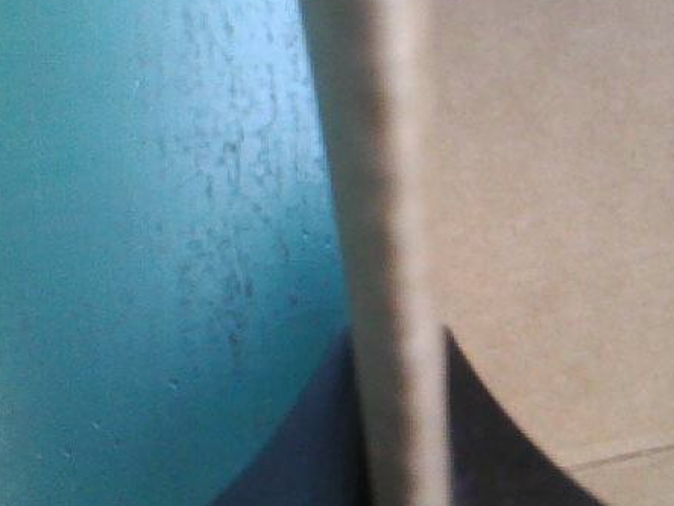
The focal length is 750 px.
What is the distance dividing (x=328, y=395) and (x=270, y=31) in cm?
25.2

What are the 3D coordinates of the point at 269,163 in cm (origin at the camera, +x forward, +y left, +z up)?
(31.3, 2.8, 3.7)

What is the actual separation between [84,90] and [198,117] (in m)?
0.046

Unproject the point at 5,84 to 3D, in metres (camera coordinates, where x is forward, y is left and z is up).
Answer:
(0.304, 0.131, 0.067)

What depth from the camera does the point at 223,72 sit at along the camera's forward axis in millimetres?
315

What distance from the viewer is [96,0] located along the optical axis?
312 mm

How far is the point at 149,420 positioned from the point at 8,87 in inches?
5.57

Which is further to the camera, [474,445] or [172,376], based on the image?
[172,376]

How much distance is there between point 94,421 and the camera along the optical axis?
295mm

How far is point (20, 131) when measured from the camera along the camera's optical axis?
0.303 metres

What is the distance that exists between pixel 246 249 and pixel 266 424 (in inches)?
2.69

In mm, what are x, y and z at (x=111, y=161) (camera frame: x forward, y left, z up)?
(305, 90, 37)

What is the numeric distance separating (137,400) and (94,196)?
0.080 metres

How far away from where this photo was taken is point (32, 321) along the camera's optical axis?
296 millimetres

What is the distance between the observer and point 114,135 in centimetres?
30.7

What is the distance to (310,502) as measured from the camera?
74 millimetres

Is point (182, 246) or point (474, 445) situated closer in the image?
point (474, 445)

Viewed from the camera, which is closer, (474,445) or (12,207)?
(474,445)

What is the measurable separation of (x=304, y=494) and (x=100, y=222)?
24.6 cm

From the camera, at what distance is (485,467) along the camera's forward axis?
7.9cm

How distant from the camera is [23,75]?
0.305 m
